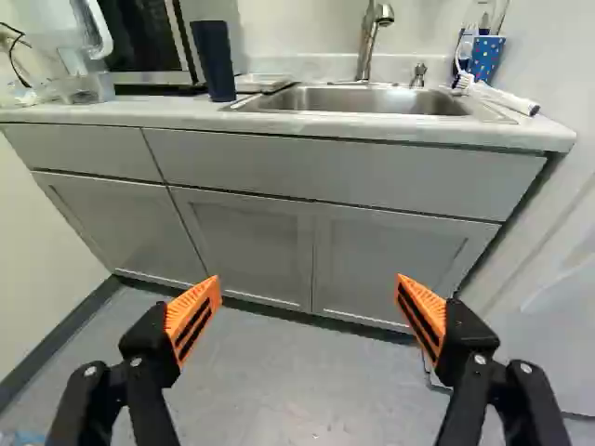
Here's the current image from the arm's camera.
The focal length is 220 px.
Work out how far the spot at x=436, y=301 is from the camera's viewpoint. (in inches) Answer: Its depth is about 5.5 inches.
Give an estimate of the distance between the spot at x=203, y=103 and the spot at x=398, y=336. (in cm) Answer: 99.0 centimetres or so.
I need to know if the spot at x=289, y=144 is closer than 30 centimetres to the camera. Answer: No
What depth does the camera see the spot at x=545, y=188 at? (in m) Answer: Approximately 0.398 metres.
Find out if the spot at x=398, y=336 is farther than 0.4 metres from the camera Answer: Yes
